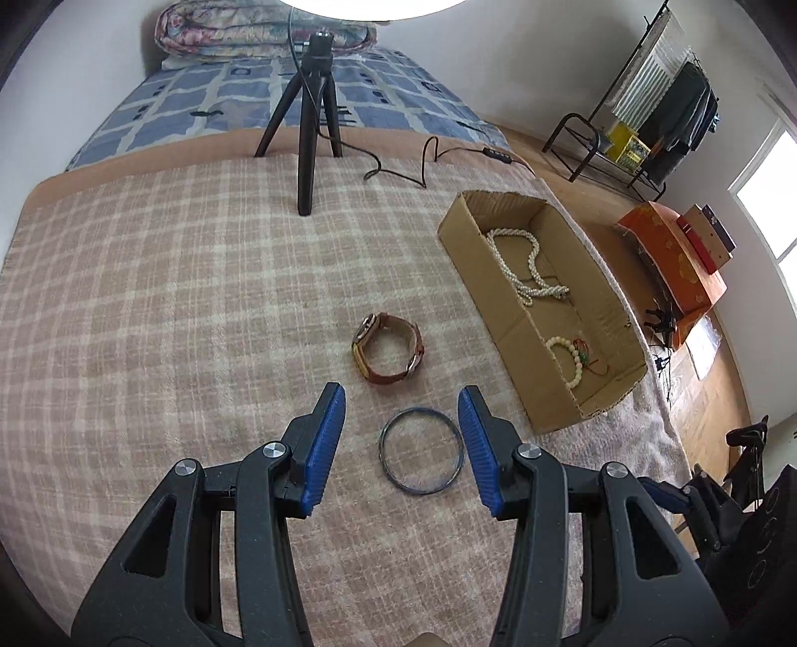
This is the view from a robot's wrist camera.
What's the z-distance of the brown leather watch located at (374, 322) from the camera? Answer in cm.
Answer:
25.1
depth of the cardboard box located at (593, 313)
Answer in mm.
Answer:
339
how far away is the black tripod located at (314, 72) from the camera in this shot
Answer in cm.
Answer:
23.2
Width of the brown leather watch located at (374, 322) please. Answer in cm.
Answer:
5.5
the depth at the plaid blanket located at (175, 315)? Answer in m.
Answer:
0.211
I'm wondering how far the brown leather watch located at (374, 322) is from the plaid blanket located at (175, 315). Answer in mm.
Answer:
175
